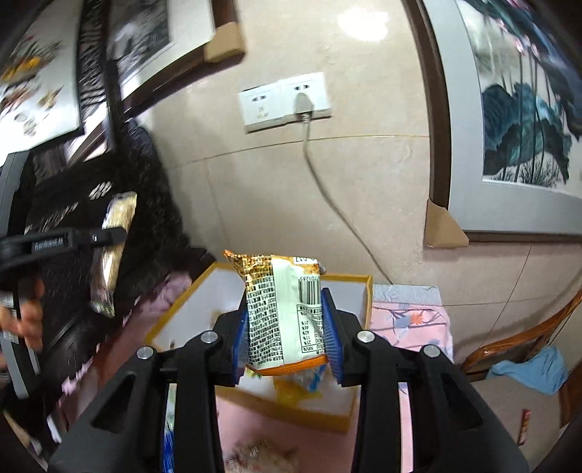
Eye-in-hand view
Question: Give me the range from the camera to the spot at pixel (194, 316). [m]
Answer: roughly 0.399 metres

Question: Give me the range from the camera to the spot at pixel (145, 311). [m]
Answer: roughly 0.508 metres

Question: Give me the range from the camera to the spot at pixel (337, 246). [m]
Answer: roughly 0.479 metres

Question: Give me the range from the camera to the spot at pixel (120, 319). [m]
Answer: roughly 0.402 metres

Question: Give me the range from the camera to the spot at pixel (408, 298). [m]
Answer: roughly 0.422 metres

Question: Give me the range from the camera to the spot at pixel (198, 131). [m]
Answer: roughly 0.442 metres

